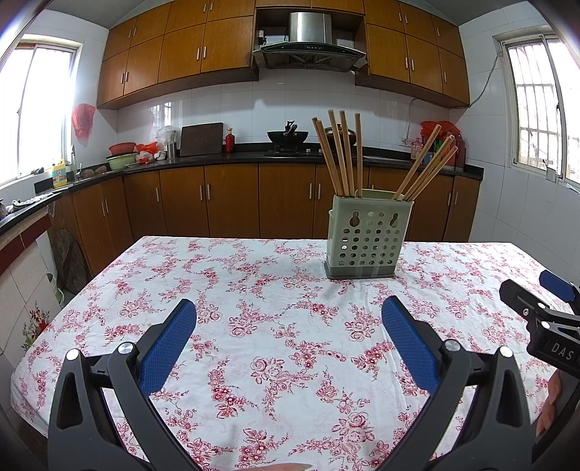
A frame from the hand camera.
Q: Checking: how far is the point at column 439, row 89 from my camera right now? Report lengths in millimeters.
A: 1304 mm.
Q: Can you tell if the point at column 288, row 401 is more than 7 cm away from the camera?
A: Yes.
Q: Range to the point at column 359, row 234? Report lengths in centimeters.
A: 33.5 cm.
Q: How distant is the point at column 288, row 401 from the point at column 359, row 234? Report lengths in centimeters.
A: 25.5 cm.
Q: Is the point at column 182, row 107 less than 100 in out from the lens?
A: Yes.
